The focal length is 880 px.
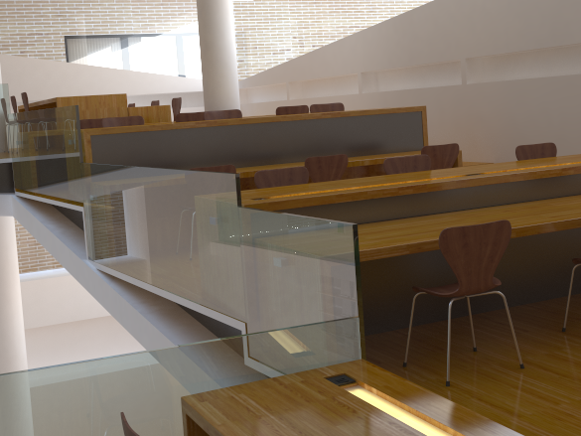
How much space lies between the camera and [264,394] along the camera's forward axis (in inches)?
127

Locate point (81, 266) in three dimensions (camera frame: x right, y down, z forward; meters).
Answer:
(-1.65, 0.38, 7.08)

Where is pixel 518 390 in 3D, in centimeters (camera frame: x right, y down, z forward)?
(97, 73, 374)

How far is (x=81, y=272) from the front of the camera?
280 inches

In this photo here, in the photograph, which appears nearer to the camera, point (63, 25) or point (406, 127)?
point (406, 127)

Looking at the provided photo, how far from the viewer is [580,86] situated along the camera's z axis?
7.36 m

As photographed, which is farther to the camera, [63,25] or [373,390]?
[63,25]

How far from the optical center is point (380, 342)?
4658 mm

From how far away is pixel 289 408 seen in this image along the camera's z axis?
3057mm

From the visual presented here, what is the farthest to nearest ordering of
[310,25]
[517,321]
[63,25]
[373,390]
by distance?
[63,25] > [310,25] > [517,321] > [373,390]

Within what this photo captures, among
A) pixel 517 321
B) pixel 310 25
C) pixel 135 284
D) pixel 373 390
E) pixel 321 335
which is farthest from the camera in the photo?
pixel 310 25

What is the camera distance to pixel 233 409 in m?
3.09

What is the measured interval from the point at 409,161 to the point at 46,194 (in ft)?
11.7

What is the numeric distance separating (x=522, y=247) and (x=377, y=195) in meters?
1.02

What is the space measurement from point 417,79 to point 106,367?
7427 millimetres

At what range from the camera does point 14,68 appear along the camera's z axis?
43.8 ft

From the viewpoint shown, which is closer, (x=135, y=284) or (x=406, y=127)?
(x=135, y=284)

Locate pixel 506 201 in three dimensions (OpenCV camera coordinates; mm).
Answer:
(1277, -100, 5184)

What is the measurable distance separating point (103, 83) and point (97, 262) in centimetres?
767

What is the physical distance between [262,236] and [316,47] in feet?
27.0

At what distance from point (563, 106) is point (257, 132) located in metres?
2.68

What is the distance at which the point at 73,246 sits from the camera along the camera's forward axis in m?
7.43

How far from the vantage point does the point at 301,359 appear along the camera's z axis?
11.5 feet
